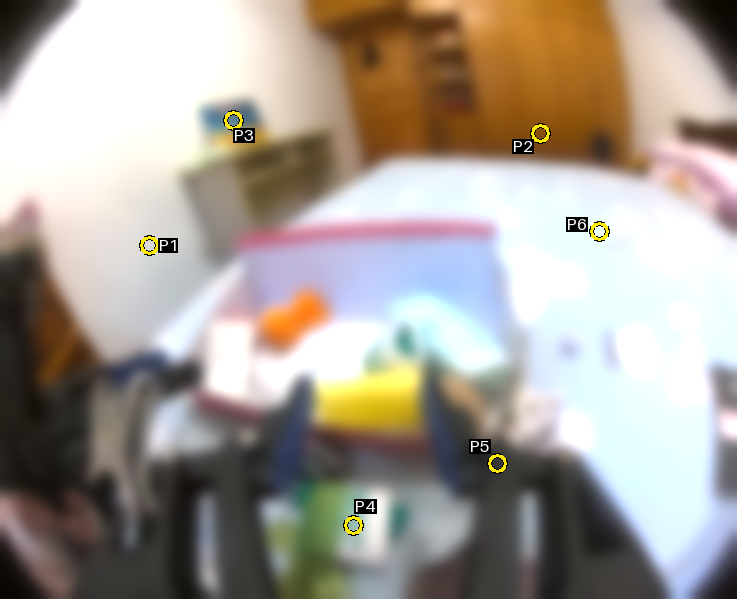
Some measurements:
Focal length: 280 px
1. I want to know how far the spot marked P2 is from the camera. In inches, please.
71.9 inches.
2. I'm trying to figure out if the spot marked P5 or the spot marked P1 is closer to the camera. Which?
The spot marked P5.
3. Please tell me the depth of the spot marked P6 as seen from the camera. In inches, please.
15.2 inches.
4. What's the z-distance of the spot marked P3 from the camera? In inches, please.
52.6 inches.
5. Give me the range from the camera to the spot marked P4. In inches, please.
4.7 inches.
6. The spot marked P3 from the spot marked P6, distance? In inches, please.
74.6 inches.
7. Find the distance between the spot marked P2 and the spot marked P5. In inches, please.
111.1 inches.
